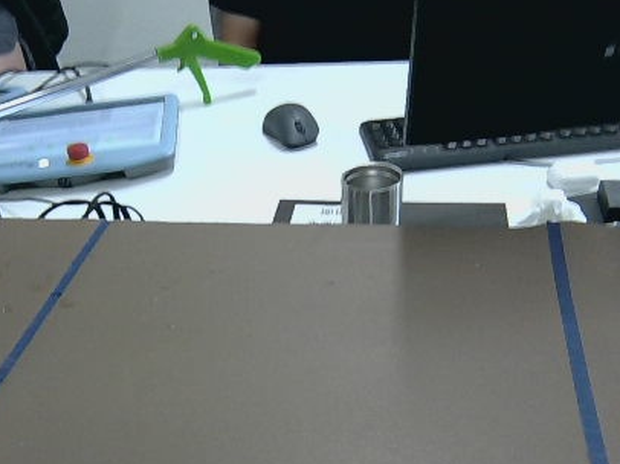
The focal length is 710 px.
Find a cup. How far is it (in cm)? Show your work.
Location: (368, 185)
Edge pixels: (342, 193), (400, 193)
Apparent span = 400 − 342 = 58 px
Physical span ≈ 5.2 cm
Depth = focal length × physical span / apparent span = 710 × 5.2 / 58 = 63.7 cm
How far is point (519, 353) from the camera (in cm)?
48.1
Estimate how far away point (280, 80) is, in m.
1.186
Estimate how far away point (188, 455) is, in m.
0.437
